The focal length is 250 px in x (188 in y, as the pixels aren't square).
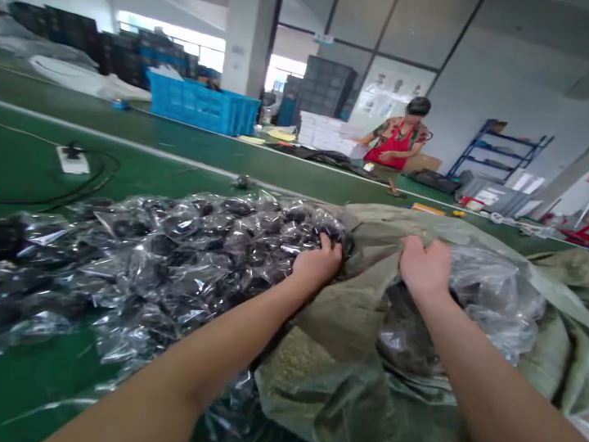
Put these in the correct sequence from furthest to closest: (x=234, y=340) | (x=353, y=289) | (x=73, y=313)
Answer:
(x=73, y=313) → (x=353, y=289) → (x=234, y=340)

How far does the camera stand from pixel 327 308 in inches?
13.65

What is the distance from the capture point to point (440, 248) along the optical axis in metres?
0.293

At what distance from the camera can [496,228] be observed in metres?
1.317

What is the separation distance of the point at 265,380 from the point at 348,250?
0.325m

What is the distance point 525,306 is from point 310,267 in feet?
1.424

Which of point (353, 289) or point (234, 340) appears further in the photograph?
point (353, 289)

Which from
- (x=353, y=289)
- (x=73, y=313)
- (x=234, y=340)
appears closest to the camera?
(x=234, y=340)

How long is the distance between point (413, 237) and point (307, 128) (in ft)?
6.767

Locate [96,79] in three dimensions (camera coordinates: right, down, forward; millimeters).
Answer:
(-1175, -1131, 1843)

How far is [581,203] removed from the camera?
4080mm

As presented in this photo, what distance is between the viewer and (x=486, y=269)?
442mm

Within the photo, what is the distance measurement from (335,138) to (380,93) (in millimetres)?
2976

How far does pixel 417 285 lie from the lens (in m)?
0.278

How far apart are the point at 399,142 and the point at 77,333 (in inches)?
90.74

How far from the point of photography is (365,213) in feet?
1.637

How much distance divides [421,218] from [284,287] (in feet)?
1.007

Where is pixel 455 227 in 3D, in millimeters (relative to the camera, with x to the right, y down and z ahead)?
(330, 18, 474)

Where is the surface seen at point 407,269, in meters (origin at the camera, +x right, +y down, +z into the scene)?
(0.140, 0.079, 0.290)

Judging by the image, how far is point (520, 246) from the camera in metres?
1.239

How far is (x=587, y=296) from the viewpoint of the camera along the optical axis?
0.589 m

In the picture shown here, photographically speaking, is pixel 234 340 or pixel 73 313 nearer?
pixel 234 340

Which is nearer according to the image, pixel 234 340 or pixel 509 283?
pixel 234 340
